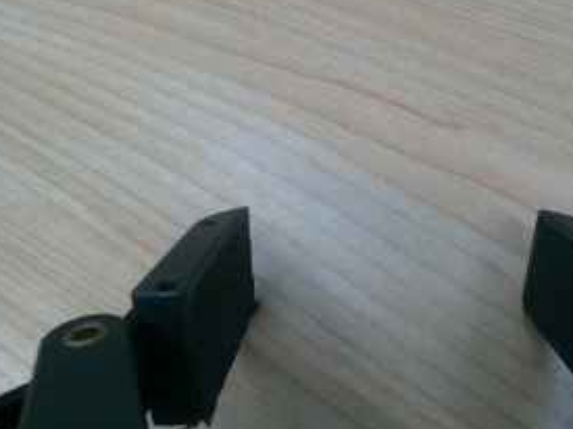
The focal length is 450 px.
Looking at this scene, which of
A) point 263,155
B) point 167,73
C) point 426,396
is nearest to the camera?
point 426,396

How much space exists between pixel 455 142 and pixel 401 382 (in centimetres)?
6.8

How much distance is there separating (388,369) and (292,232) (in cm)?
4.1

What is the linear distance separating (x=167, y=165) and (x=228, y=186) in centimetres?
1.9

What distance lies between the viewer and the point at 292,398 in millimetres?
97

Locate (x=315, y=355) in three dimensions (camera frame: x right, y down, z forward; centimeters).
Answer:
(0.7, 3.1, 10.1)

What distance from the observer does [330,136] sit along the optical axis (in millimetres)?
131

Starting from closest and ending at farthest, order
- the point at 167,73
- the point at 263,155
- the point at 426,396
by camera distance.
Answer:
1. the point at 426,396
2. the point at 263,155
3. the point at 167,73

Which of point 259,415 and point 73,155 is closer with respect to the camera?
point 259,415

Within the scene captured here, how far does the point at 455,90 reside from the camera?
0.441ft

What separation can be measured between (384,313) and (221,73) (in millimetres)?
92

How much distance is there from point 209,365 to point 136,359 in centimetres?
1.2

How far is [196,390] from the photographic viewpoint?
69mm

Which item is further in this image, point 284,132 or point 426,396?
point 284,132

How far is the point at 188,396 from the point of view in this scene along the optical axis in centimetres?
6.9

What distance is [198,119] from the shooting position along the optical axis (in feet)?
0.46

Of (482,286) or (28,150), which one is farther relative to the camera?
(28,150)

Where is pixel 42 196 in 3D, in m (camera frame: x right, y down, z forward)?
(-0.065, -0.005, 0.131)

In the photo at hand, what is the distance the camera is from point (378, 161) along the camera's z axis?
0.12 m

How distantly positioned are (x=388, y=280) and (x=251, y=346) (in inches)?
1.40

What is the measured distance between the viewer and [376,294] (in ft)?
0.35

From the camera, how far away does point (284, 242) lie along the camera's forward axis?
11.6cm

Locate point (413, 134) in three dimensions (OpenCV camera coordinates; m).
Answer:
(0.037, -0.023, 0.128)
